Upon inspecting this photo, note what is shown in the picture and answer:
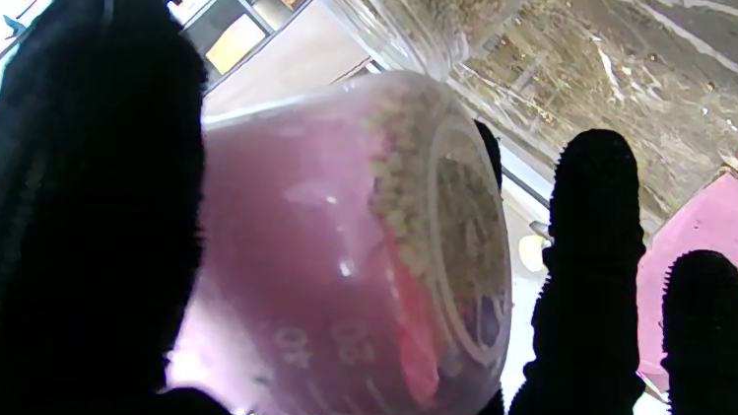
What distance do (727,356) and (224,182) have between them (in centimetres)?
11.0

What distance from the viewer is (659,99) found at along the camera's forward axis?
0.248 meters

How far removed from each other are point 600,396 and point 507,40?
0.938 ft

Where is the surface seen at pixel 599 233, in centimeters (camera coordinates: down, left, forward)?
(0.6, -5.4, 12.3)

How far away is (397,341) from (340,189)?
25mm

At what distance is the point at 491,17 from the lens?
145 millimetres

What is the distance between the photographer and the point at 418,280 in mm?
82

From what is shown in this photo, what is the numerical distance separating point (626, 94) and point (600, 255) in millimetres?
183

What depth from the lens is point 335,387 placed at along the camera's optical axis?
0.090m

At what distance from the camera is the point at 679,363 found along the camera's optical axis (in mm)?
116

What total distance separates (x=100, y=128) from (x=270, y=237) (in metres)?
0.031

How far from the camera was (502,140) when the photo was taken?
61.6cm

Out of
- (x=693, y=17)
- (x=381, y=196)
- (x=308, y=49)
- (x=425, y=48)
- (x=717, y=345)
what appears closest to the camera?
(x=381, y=196)

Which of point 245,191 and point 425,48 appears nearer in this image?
point 245,191

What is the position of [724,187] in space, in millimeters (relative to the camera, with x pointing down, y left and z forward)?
(-9, -169, 243)

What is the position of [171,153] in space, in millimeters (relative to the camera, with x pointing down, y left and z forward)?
(-7, 24, 69)

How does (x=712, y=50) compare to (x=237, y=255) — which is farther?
(x=712, y=50)

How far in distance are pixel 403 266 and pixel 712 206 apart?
0.222 metres

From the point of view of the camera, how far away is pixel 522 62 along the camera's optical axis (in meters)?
0.361

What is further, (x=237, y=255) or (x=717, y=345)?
(x=717, y=345)

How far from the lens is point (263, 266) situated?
0.289ft

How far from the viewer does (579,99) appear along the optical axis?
1.080 feet

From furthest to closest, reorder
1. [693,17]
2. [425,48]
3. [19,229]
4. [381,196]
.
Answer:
[693,17], [425,48], [381,196], [19,229]
